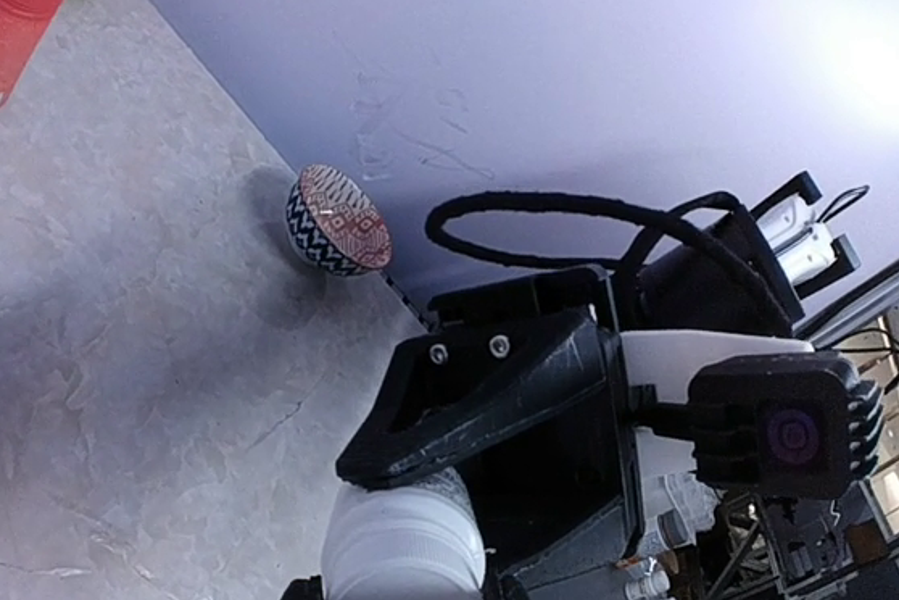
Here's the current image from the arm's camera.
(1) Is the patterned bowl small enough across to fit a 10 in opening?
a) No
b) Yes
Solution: b
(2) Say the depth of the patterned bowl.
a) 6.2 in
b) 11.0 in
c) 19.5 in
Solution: c
